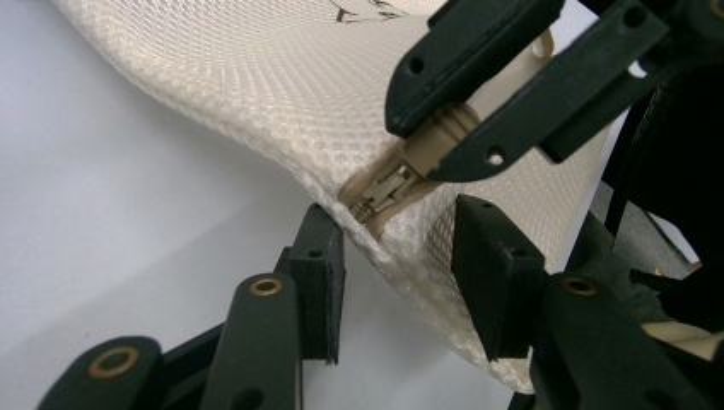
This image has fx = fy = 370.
The distance from the zipper slider at 385,188 to pixel 625,277 is 0.299 m.
Of the zipper slider at 385,188 and pixel 36,151, the one with the larger depth is pixel 36,151.
In the depth comparison of pixel 81,328 and pixel 58,127, the closer one is pixel 81,328.
From the lens, pixel 123,93 is about 0.132 m away.
Going straight from pixel 448,369 to pixel 58,127 covers 0.147 m.
The estimated depth of pixel 77,55 from the camera is 0.134 m.
